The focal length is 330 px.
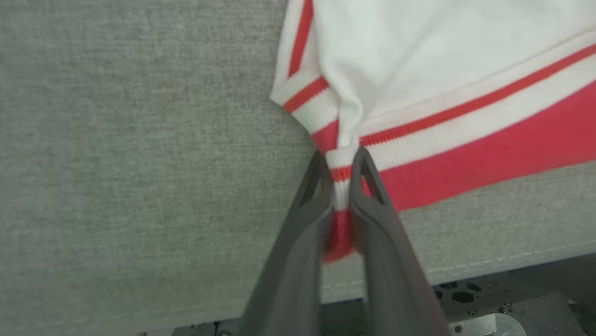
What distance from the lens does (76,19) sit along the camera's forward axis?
0.09 metres

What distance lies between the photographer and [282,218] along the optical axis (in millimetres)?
111

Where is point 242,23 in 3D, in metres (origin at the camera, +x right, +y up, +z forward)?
(-0.016, 0.042, 0.092)

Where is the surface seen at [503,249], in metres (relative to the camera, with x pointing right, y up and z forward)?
(0.082, -0.033, 0.127)

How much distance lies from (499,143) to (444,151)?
0.02m

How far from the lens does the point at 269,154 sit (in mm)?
103

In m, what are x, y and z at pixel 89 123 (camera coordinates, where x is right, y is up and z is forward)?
(-0.059, 0.013, 0.096)

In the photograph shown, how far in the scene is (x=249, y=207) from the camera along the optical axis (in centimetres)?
10.9

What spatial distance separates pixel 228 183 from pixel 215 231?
1.7cm

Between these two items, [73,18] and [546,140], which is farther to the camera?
[546,140]

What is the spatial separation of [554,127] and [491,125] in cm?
2.8

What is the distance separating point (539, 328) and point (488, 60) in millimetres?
402

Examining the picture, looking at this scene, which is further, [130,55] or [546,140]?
[546,140]

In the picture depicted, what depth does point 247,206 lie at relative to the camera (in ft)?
0.36

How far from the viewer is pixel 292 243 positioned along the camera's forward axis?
0.235ft

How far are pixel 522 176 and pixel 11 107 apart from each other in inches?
6.57

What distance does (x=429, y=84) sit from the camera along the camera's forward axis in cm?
10.3

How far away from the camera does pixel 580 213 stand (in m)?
0.12

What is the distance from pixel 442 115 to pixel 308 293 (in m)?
0.07

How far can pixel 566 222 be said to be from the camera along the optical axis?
0.412 ft
